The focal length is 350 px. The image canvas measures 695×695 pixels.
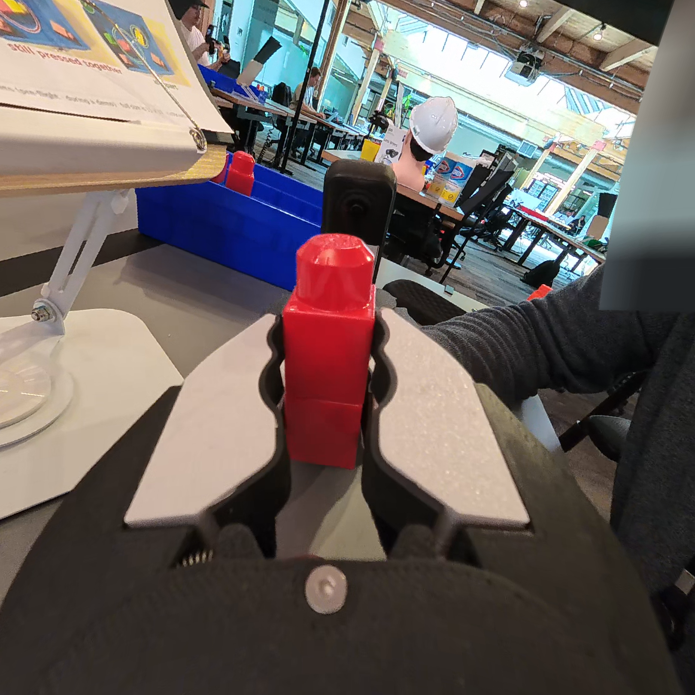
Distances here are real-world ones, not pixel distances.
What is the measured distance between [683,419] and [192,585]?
40.1cm

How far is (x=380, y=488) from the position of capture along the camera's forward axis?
7.1 cm

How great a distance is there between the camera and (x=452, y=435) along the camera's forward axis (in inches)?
3.11

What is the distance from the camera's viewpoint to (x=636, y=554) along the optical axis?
1.017 feet

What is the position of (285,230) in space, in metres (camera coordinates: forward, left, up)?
(0.427, 0.080, 0.146)

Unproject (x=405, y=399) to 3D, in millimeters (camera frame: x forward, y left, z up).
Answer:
(89, -14, -13)

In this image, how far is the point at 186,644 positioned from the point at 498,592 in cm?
4.2

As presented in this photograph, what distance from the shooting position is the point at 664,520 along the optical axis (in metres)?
0.300

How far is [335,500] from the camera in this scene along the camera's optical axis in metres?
0.251

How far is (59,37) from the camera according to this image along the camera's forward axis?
14.8cm

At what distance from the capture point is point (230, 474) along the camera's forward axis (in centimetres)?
6.8

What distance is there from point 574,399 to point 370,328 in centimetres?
283.9

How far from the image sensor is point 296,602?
4.7cm

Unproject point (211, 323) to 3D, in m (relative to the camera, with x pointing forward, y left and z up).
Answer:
(0.356, 0.145, 0.025)

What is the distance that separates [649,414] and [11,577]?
490 millimetres

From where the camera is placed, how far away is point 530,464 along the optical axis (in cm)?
7.4

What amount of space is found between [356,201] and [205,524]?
0.202 m

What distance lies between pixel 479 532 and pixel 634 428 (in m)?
0.402
